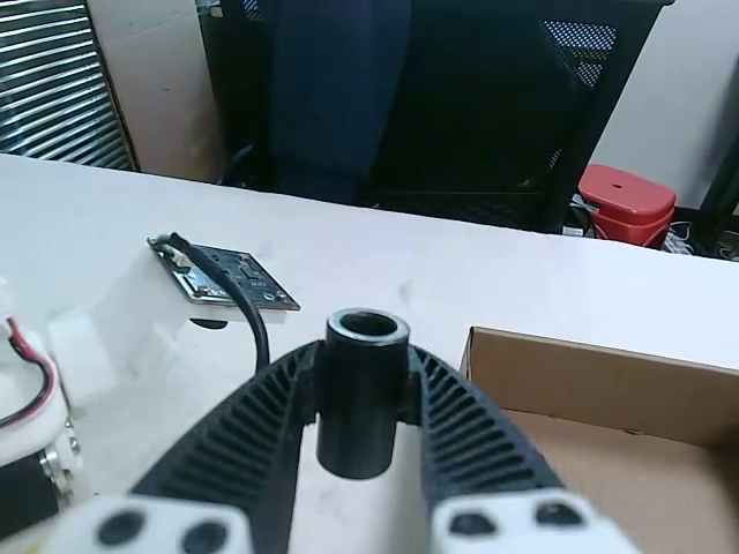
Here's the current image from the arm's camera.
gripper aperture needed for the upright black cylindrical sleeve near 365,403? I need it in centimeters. approx. 2.3 centimeters
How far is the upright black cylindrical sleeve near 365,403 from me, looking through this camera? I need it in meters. approx. 0.126 meters
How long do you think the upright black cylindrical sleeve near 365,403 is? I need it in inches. approx. 1.7 inches
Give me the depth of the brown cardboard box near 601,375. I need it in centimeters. approx. 26.1 centimeters
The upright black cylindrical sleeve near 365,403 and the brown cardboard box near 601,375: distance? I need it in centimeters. approx. 17.7 centimeters
